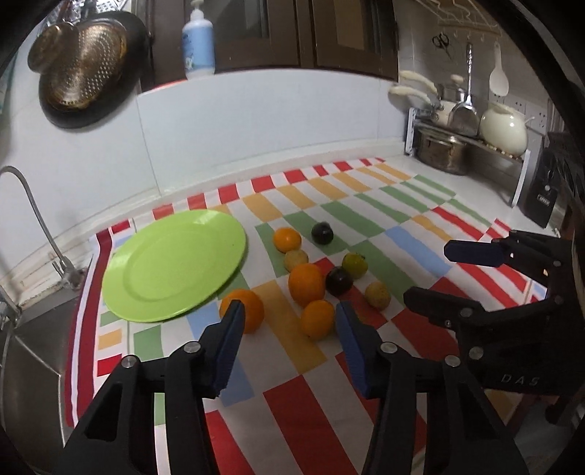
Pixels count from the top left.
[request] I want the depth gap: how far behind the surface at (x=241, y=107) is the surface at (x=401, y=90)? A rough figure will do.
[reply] ~9 centimetres.
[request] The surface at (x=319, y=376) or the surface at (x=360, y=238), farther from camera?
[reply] The surface at (x=360, y=238).
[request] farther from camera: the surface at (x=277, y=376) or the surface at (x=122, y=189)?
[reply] The surface at (x=122, y=189).
